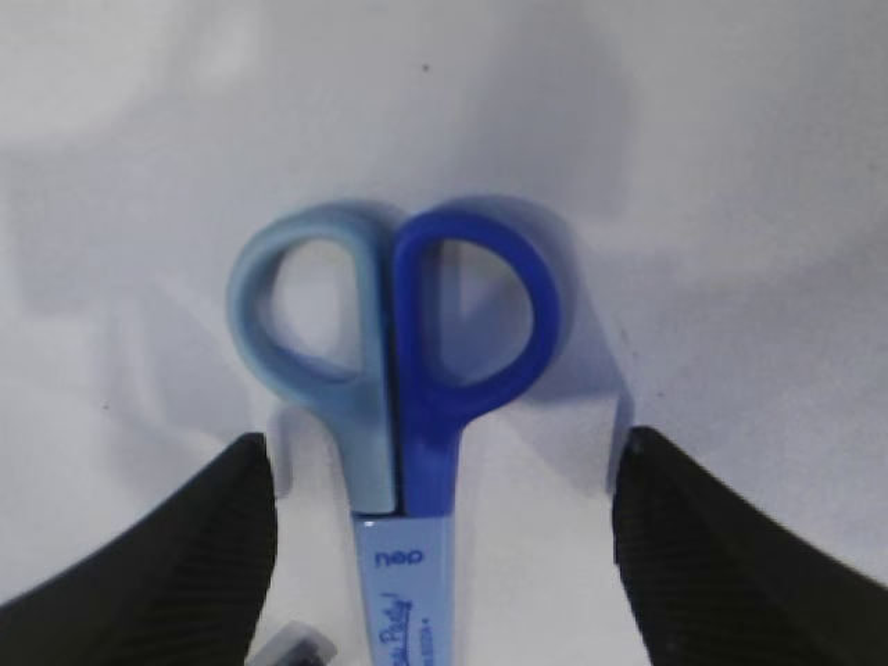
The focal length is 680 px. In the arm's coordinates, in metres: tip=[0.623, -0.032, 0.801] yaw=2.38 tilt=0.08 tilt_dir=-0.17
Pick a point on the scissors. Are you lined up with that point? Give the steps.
Scissors: pixel (396, 419)
Spot straight below the gripper: (440, 450)
Offset right in the picture ≈ -0.008 m
Offset up in the picture ≈ 0.009 m
Picture right, in the arm's axes = (cos(yaw), sin(yaw)) = (cos(2.38), sin(2.38)) = (-0.724, 0.690)
Picture up, in the arm's axes = (-sin(yaw), cos(yaw)) = (-0.690, -0.724)
Move = offset right × picture right + offset up × picture up = -0.008 × (-0.724, 0.690) + 0.009 × (-0.690, -0.724) = (0.000, -0.012) m
Target = tip + move = (0.623, -0.032) + (0.000, -0.012) = (0.623, -0.044) m
Length of the move = √(0.000² + (-0.012)²) = 0.012 m
Lined up (within 0.02 m)? 0.012 < 0.02, so yes
